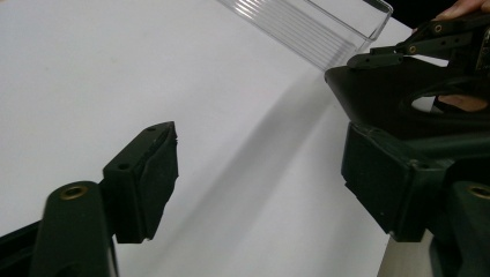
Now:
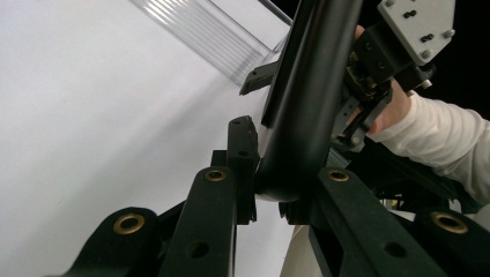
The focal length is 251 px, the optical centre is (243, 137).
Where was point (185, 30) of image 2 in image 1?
[280, 29]
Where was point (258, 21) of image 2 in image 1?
[350, 11]
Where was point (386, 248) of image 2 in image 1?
on the gripper
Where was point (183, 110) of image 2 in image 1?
[281, 101]
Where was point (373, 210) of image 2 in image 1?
on the gripper
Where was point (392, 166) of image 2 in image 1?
out of view
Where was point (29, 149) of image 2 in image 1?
hidden
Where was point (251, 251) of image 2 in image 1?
[351, 236]
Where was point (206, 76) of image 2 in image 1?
[300, 70]
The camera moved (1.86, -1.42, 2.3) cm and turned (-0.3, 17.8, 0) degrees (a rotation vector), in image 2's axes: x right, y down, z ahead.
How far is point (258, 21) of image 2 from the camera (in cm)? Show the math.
In image 1: (350, 11)
Lens distortion: small
Corrected for the turn = (350, 11) rotated by (0.3, -17.8, 0) degrees = (266, 19)
Disparity in x = 266 - 258 = 8 px, too small to triangulate
Estimated depth: about 44.7 cm
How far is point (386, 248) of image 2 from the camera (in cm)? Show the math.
In image 1: it moves with the camera, so can't triangulate
Estimated depth: about 5.2 cm
